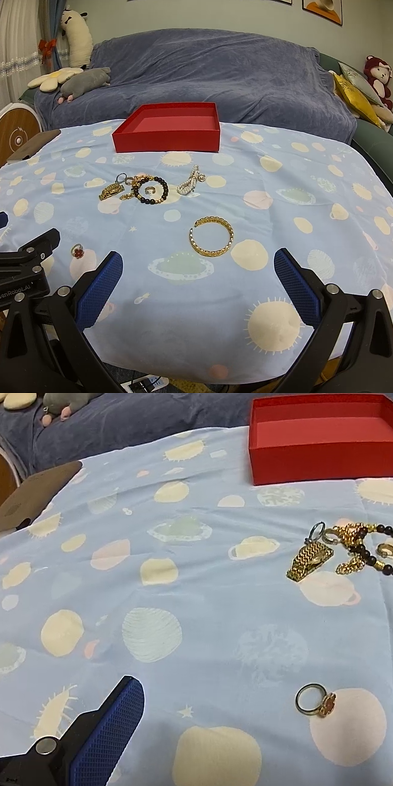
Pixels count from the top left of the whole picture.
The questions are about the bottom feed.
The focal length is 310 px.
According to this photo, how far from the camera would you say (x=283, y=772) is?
148 millimetres

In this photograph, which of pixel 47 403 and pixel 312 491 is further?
pixel 47 403

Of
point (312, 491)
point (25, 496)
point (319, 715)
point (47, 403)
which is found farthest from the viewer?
point (47, 403)

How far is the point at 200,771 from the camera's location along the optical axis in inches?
6.38

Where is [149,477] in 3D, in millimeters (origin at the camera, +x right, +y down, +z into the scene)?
(-74, -160, 434)

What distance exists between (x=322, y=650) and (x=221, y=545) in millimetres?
139

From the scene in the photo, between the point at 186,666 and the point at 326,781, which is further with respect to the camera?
the point at 186,666

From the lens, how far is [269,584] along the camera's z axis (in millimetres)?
243

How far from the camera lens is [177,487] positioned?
1.280 ft

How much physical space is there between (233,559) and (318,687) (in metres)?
0.137

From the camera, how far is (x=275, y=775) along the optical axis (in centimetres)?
14.9

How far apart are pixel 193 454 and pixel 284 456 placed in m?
0.180

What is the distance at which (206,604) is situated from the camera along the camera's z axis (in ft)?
0.804

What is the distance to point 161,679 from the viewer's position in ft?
0.692

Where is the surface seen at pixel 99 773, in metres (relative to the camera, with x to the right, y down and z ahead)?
(-0.032, 0.053, 0.079)

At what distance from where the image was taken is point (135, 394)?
37.77 inches
